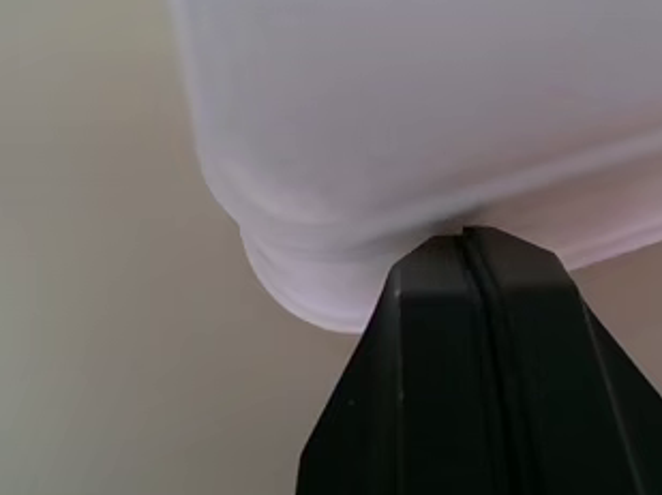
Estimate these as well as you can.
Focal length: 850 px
Quick one: the spot at (650, 429) nearer the lens than the spot at (328, 133)? (Y/N)
Answer: Y.
Let me check the distance from the spot at (650, 429) to the spot at (328, 133). No need to be exact.
Answer: 4 centimetres.
Could you estimate how far the spot at (316, 39) is from the camera? No need to be exact.
Answer: 10 centimetres.
